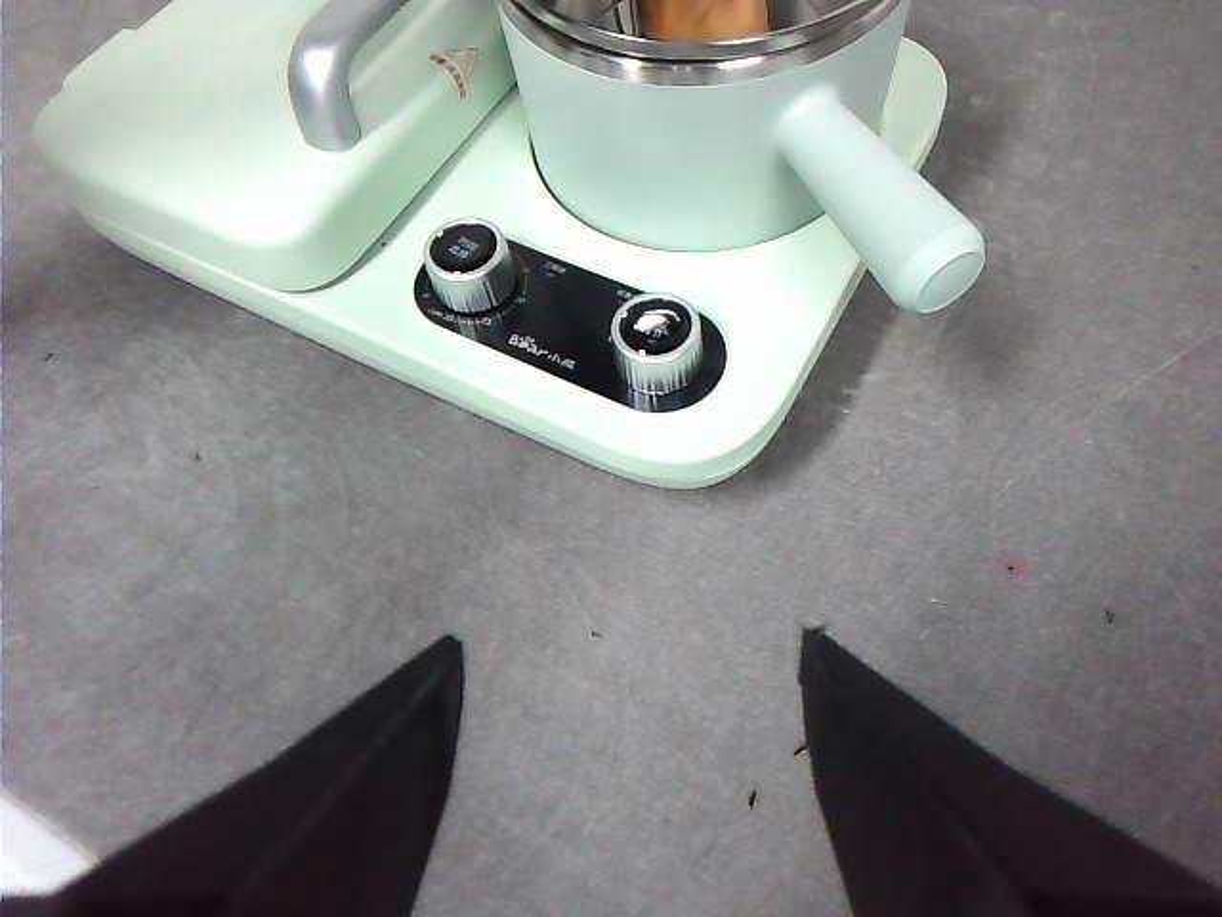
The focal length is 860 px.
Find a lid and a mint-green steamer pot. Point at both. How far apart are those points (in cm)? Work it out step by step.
Lid: pixel (176, 134), depth: about 36.3 cm
Mint-green steamer pot: pixel (680, 144), depth: about 30.6 cm
Offset in the image plane: about 21.0 cm
Depth offset = 36.3 - 30.6 = 5.7 cm
Total distance = sqrt(offset in the image plane^2 + depth offset^2) = sqrt(21.0^2 + 5.7^2) = 21.8 cm
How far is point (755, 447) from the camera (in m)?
0.315
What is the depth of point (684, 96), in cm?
28.9
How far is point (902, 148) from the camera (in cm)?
37.1
